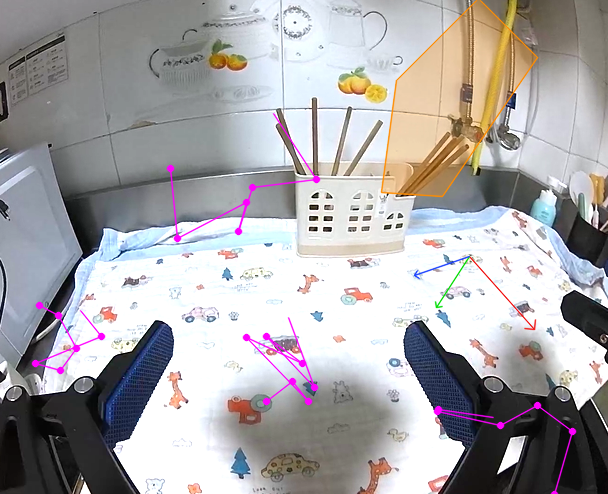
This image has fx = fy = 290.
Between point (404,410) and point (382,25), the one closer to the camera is point (404,410).
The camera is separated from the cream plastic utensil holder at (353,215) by 43.7 cm.
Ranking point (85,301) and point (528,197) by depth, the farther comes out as point (528,197).
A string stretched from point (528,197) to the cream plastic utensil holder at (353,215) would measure 55.3 cm.
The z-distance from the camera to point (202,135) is 46.6 cm.
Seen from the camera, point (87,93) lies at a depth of 35.9 cm.
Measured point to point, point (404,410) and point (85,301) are 47.7 cm apart.
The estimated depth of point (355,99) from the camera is 48.2 cm.
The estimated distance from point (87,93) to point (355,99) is 50.8 cm.
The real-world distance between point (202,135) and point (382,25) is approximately 39.7 cm.
